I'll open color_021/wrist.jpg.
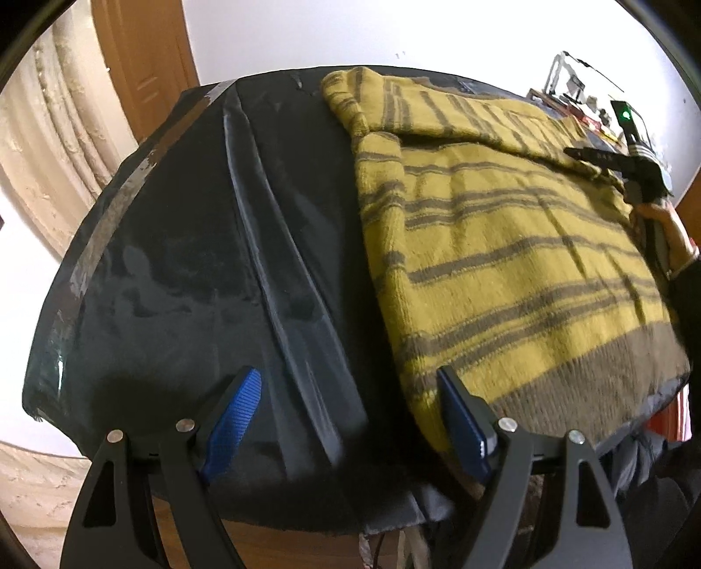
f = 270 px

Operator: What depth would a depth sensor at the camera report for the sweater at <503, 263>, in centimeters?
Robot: The depth is 16.6 cm.
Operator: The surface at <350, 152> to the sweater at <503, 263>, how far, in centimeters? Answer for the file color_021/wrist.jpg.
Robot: Around 17.5 cm, point to point.
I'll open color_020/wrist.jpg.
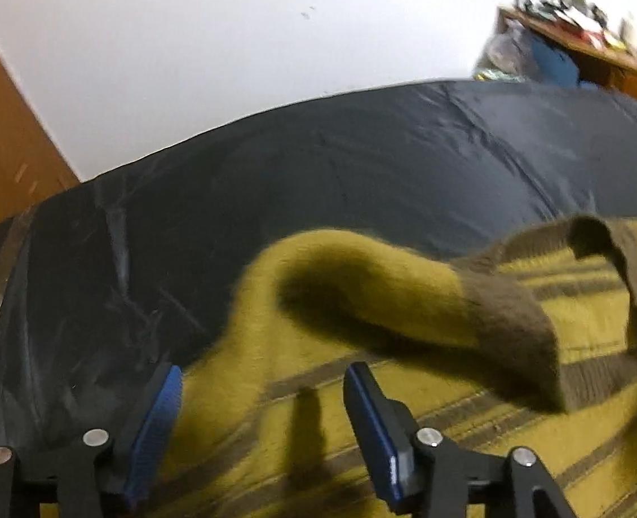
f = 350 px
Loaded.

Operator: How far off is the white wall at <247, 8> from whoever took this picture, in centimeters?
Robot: Maybe 107.5 cm.
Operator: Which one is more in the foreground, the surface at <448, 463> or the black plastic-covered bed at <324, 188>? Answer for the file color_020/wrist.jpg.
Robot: The surface at <448, 463>, I think.
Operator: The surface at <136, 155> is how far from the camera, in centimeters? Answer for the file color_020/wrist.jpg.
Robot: I'd estimate 142.4 cm.
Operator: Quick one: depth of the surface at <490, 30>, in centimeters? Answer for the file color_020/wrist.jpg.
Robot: I'd say 128.7 cm.
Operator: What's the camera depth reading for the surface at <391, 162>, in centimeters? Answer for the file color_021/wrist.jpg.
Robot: That's 19.2 cm.
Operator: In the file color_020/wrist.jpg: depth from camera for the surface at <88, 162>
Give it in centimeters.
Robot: About 135.8 cm.
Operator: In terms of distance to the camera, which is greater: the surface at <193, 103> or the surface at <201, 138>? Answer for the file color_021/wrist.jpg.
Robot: The surface at <193, 103>, I'd say.
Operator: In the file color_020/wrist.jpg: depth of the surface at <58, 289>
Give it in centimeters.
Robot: It's about 26.5 cm away.
